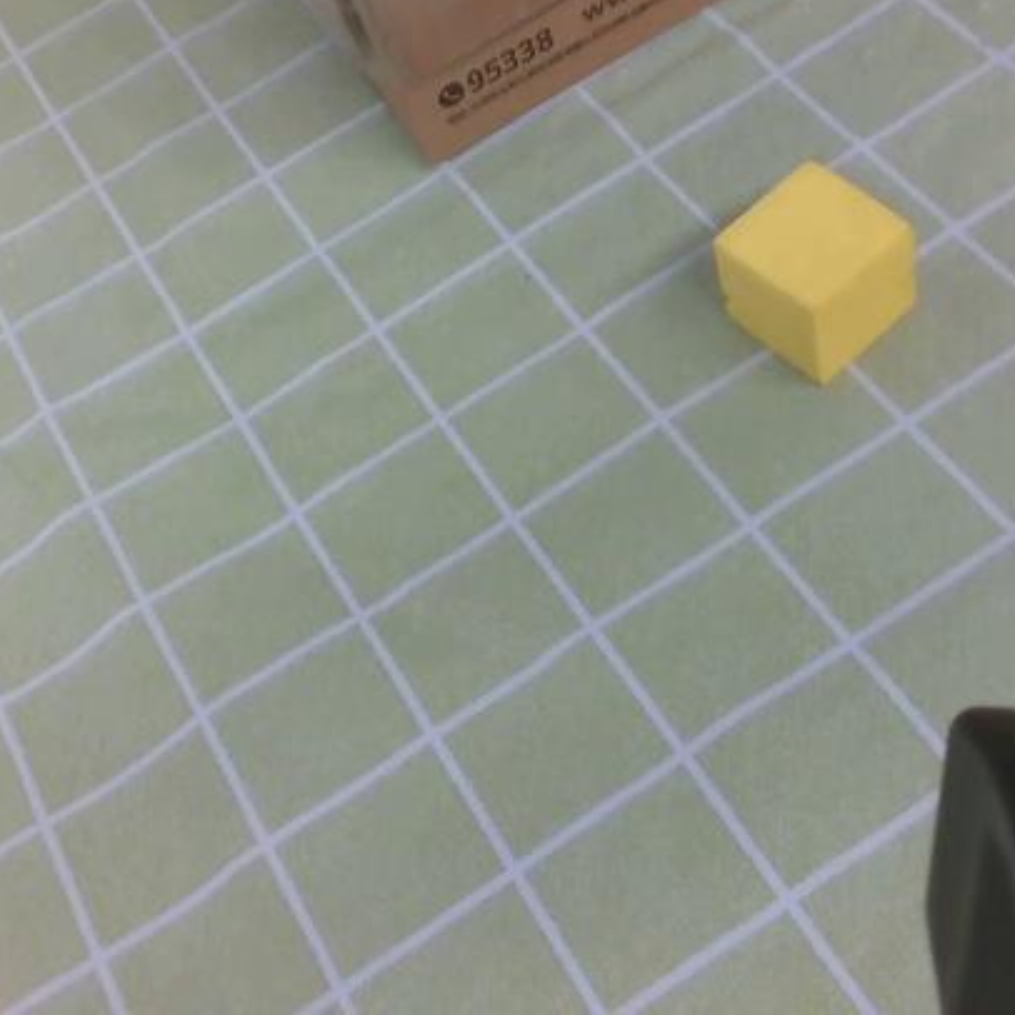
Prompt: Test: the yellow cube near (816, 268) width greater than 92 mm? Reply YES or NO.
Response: NO.

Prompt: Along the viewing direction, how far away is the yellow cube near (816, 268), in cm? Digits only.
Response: 38.1

